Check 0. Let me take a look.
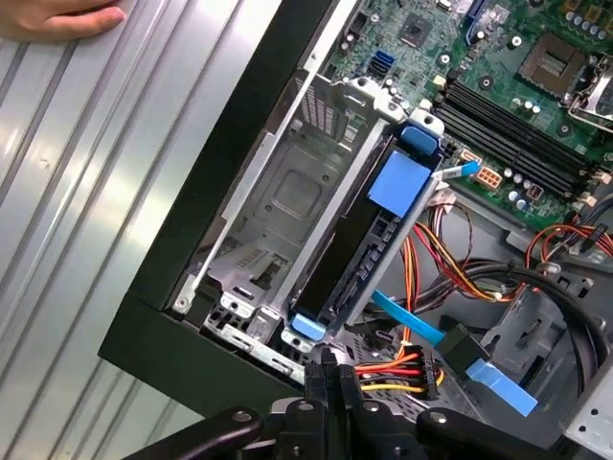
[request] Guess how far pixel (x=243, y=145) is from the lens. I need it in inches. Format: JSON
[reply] {"value_in": 7}
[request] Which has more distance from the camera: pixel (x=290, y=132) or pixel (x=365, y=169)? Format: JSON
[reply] {"value": "pixel (x=290, y=132)"}
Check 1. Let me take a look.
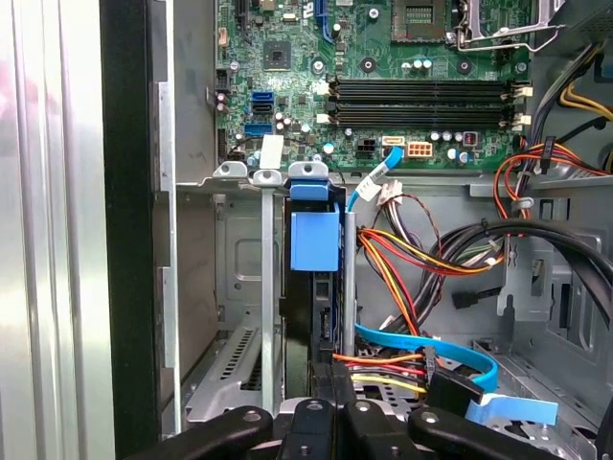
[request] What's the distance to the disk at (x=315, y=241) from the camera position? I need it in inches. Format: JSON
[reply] {"value_in": 7}
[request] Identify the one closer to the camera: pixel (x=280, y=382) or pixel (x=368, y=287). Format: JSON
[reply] {"value": "pixel (x=280, y=382)"}
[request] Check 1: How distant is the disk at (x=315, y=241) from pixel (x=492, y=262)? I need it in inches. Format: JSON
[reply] {"value_in": 6}
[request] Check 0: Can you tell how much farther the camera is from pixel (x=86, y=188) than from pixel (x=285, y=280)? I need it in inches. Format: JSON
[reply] {"value_in": 6}
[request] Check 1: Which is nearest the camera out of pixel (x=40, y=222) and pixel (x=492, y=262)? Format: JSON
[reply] {"value": "pixel (x=492, y=262)"}
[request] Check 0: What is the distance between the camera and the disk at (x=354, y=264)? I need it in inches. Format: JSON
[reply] {"value_in": 7}
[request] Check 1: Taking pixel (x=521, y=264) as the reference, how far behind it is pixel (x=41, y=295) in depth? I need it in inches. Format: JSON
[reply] {"value_in": 3}
